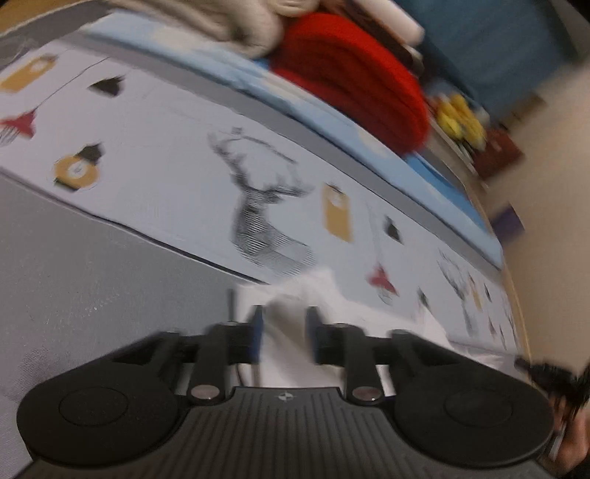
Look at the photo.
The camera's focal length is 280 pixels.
Q1. Now find how far the point at <249, 129> is from the point at <102, 438>. I need it in centimeters. Round it.
A1. 50

Q2. Give me the range from the camera to the point at <124, 217>. I need it in centimeters. Round it.
A2. 26

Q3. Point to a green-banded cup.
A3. no green-banded cup visible

Q4. If you stretched a string from the point at <517, 318> straight to the light blue mat at <332, 122>, how long would it be (centimeters)? Round it.
A4. 121

